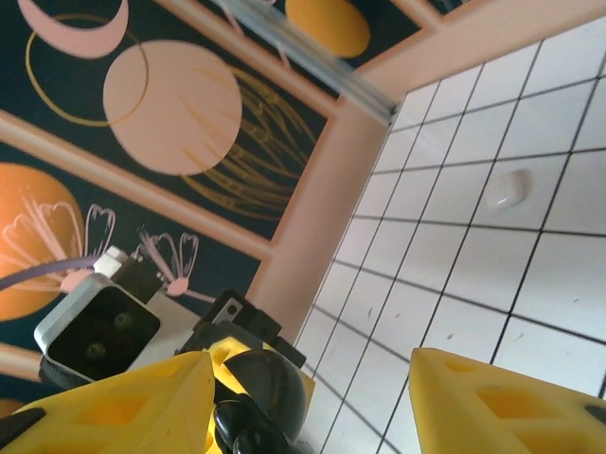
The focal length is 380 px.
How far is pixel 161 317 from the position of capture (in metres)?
0.20

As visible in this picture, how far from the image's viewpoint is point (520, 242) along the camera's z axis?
43.2 centimetres

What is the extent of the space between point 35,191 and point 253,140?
39.9 cm

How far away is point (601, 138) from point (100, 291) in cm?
49.5

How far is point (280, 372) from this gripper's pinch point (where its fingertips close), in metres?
0.07

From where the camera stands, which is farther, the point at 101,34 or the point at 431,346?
the point at 101,34

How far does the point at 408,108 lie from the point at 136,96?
1.754 ft

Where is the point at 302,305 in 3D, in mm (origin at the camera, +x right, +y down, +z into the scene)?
(0, 160, 798)

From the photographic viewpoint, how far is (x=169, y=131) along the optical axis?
2.330ft

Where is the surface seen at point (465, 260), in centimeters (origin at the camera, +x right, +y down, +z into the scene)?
(21.2, 3.9, 48.7)

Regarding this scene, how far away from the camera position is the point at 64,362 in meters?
0.17

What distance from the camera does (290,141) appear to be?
2.656 feet

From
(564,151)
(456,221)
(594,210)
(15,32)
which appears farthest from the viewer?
(15,32)

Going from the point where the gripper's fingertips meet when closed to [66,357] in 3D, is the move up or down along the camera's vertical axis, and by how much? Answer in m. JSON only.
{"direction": "down", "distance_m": 0.025}

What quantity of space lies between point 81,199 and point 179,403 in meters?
0.69

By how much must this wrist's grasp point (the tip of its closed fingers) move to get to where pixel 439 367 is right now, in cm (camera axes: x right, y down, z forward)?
(2.6, -0.6, -1.6)

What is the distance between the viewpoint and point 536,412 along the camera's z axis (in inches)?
2.55

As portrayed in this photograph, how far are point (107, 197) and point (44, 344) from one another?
1.847 feet

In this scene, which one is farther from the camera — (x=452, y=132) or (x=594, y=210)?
(x=452, y=132)

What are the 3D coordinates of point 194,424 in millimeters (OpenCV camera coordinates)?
(-23, 42, 80)

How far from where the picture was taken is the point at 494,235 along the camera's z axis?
46.5 cm

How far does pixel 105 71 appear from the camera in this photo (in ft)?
2.16

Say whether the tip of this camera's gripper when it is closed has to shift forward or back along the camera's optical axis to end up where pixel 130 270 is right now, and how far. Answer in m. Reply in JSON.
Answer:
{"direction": "forward", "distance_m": 0.096}

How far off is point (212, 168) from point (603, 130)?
2.013 feet

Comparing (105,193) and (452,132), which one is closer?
(452,132)

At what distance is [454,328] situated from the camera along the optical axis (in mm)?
456

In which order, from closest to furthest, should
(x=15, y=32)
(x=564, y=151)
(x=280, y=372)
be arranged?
1. (x=280, y=372)
2. (x=564, y=151)
3. (x=15, y=32)
